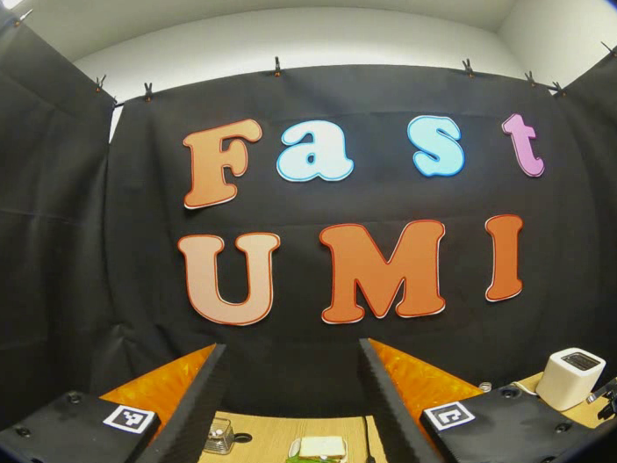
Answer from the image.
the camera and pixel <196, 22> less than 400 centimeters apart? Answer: Yep.
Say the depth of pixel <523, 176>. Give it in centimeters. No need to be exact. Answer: Approximately 68 centimeters.
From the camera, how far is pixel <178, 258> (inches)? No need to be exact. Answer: Approximately 29 inches.
